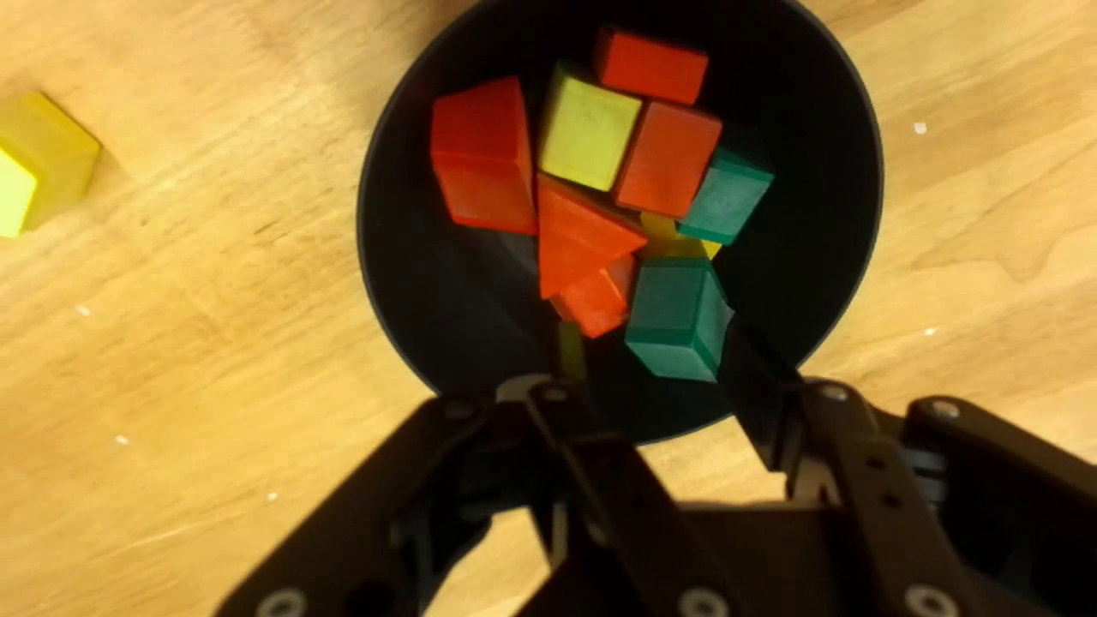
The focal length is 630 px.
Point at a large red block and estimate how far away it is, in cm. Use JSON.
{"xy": [484, 154], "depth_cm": 20.2}
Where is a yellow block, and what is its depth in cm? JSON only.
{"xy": [590, 132], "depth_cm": 20.7}
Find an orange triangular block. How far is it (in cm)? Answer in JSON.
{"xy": [583, 236], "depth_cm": 22.6}
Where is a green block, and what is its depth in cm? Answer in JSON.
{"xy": [677, 317], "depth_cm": 22.4}
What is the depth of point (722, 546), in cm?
8.8
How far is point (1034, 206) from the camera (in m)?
0.283
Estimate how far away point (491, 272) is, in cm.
26.3
